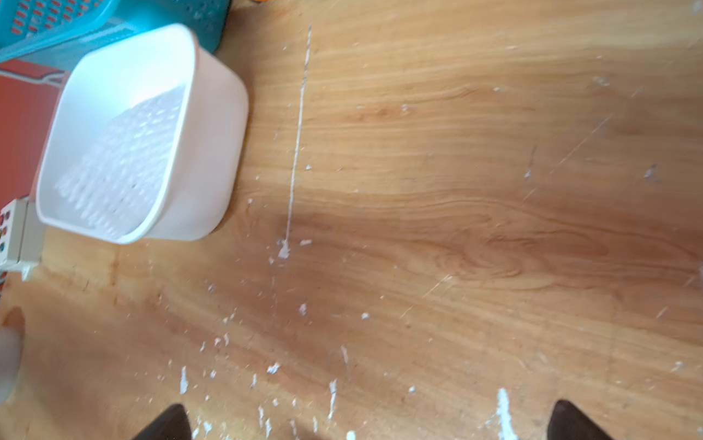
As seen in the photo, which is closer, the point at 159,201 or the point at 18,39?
the point at 159,201

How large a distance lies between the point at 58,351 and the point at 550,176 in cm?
54.1

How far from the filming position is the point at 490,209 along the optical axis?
0.196 metres

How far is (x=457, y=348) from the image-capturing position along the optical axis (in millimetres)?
193

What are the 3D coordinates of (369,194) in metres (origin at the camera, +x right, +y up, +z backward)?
(0.013, 0.016, -0.242)

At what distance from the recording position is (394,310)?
0.218 m

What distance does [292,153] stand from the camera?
29.1cm

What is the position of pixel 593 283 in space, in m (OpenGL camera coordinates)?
(0.112, -0.027, -0.164)

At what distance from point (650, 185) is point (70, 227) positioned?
1.361 feet

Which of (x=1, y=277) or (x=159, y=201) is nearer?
(x=159, y=201)

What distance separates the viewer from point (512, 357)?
0.178 metres

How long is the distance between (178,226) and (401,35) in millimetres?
211

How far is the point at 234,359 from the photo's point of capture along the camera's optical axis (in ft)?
0.936

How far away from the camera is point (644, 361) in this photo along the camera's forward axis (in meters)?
0.149

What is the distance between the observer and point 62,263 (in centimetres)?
48.8

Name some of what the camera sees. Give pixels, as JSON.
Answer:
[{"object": "foam net", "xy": [125, 160]}]

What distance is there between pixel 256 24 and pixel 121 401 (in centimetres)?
35.2

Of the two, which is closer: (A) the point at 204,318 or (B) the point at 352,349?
(B) the point at 352,349
